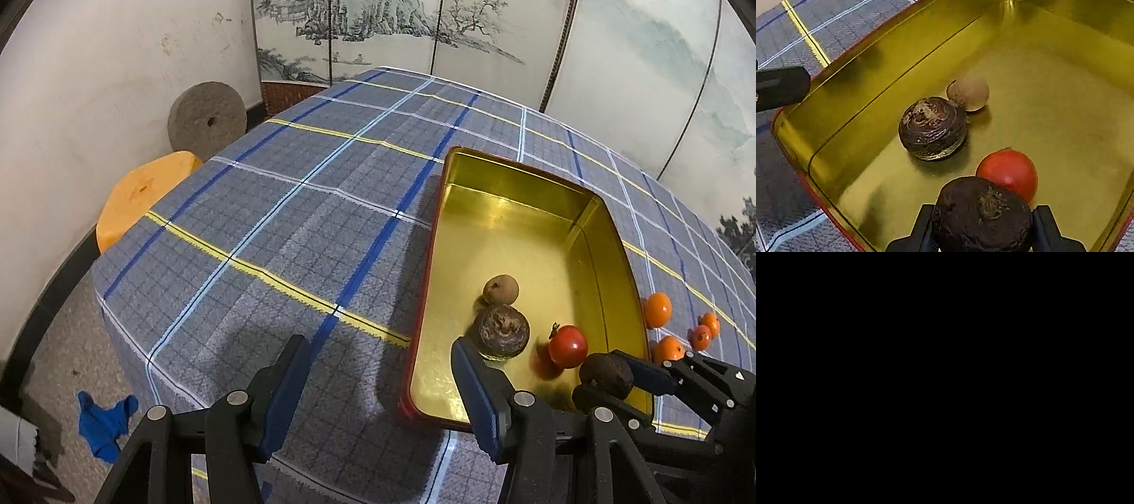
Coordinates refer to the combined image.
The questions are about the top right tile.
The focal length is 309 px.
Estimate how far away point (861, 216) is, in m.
0.16
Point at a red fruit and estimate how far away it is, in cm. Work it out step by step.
Position in the image: (1008, 173)
Edges: (984, 157), (1037, 185)
Size in pixels = √((1037 − 984)² + (185 − 157)²) = 60 px
Actual size ≈ 2.9 cm
Distance from the camera = focal length × actual size ÷ size in pixels = 309 × 2.9 ÷ 60 = 14.9 cm
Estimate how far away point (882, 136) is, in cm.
19.4
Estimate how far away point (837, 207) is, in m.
0.17
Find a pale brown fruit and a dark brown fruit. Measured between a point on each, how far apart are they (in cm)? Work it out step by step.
Pale brown fruit: at (969, 94), depth ≈ 18.4 cm
Dark brown fruit: at (932, 128), depth ≈ 16.5 cm
Offset across the image ≈ 2.8 cm
Depth offset = 18.4 − 16.5 = 1.9 cm
Straight-line distance = √(offset across the image² + depth offset²) = √(2.8² + 1.9²) = 3.4 cm
